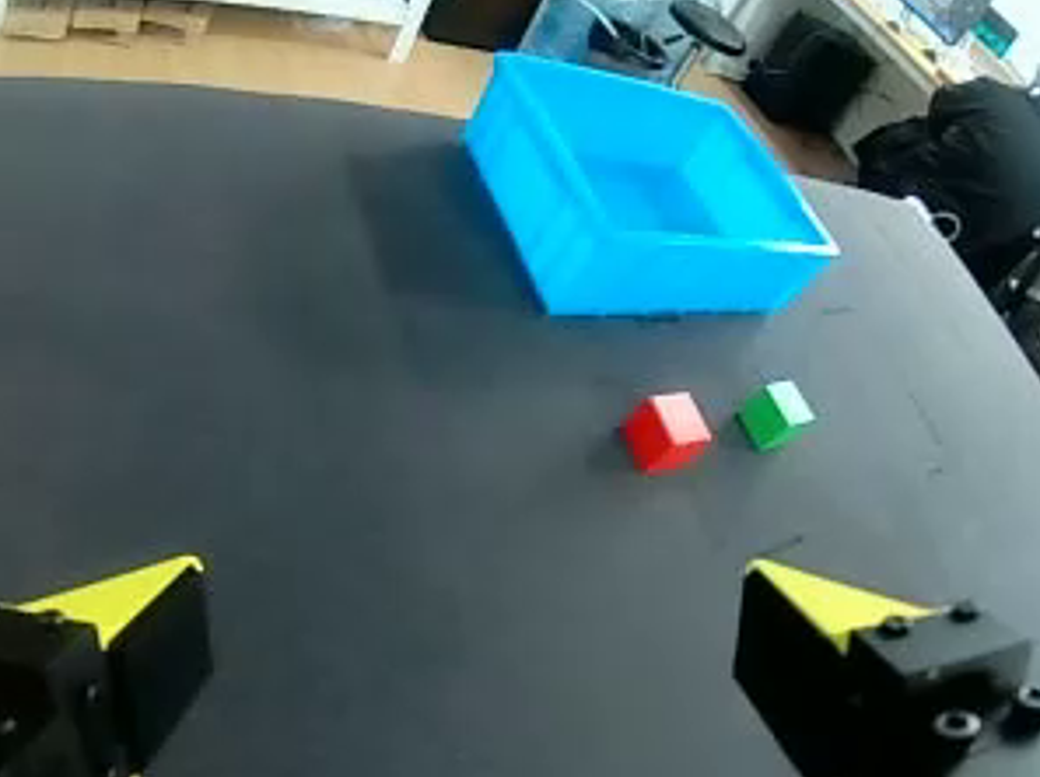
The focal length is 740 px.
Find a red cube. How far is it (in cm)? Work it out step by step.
Pixel: (667, 432)
Edge pixels: (627, 451), (702, 413)
Apparent size = √((702 - 627)² + (451 - 413)²) = 84 px
True size ≈ 4.4 cm
Depth = focal length × true size / apparent size = 740 × 4.4 / 84 = 38.8 cm
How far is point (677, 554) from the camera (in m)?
0.337
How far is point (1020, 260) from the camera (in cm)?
163.5
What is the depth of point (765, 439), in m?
0.410
